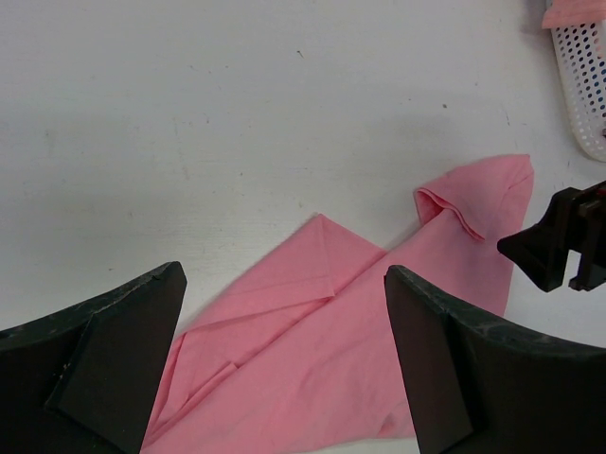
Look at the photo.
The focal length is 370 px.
- depth of the pink cloth at (285, 368): 0.351 m.
